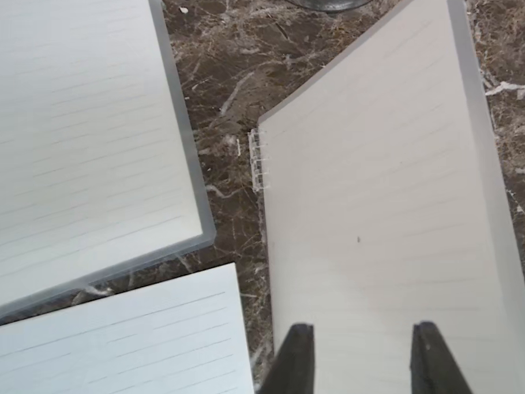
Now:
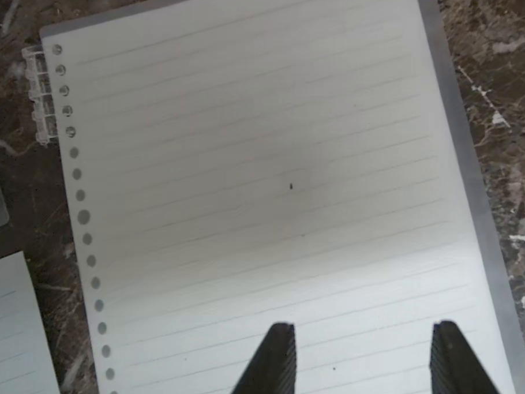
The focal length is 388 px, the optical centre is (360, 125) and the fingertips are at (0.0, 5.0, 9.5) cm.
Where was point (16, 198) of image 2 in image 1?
[220, 227]
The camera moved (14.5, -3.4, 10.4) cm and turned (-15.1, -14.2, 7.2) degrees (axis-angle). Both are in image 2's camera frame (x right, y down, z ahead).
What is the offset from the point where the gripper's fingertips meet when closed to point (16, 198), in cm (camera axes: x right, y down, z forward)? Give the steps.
Match in image 1: (220, 227)
Lens distortion: small
With the camera's turn undone = (220, 227) rotated by (15.1, 14.2, -7.2) degrees = (331, 129)
Shift in x = 331 − 16 = 315 px
Pixels from centre = 331 − 360 = -29 px
Depth = (focal length × move right − pixels from centre × move ahead) ÷ shift = (388 × 14.5 − (-29) × 10.4) ÷ 315 = (5626 − (-301.6)) ÷ 315 = 5927.6 ÷ 315 = 18.8 cm
Right of the camera ≈ -16.7 cm
Down from the camera ≈ 3.3 cm
From the fingertips = (right, down, depth) − fingertips = (-16.7, 3.3, 18.8) − (0.0, 5.0, 9.5) = (-16.7, -1.7, 9.3) cm
Between the fingers? no
